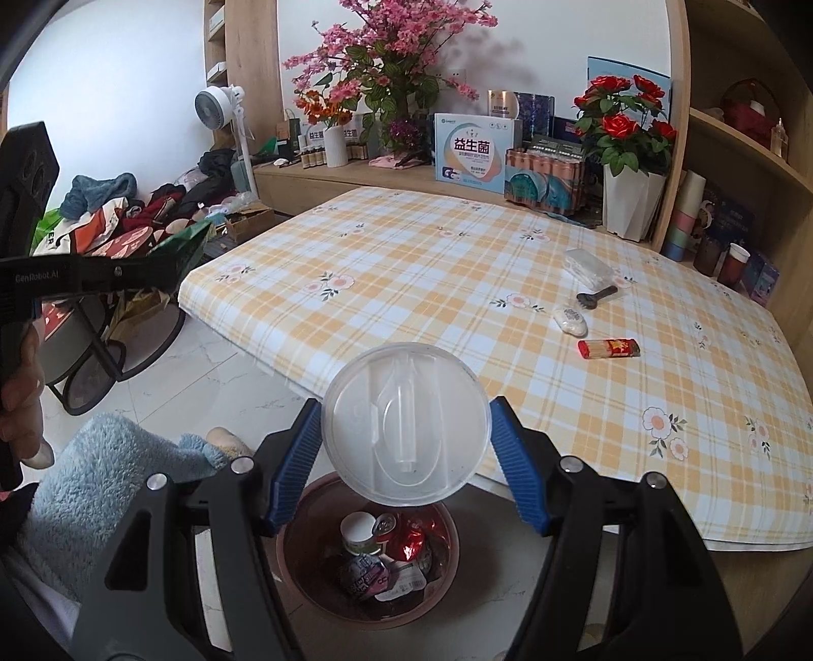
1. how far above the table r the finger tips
roughly 4.6 inches
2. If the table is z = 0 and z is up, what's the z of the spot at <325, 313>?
roughly 0.0 inches
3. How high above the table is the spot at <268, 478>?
roughly 6.0 inches
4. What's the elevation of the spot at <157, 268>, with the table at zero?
roughly 6.6 inches
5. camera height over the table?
roughly 9.0 inches
